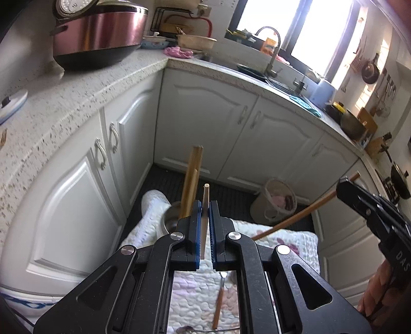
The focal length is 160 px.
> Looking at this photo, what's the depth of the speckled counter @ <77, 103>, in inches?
Close to 8.0 inches.
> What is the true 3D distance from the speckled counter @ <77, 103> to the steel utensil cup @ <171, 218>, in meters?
Best guess: 0.283 meters.
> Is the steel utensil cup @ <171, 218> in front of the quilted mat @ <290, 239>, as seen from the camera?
Yes
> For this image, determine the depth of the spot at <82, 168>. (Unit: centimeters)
It's 29.4 centimeters away.
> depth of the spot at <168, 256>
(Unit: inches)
I'd estimate 2.5 inches.
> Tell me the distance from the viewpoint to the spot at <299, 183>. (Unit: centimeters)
Around 101.9 centimeters.
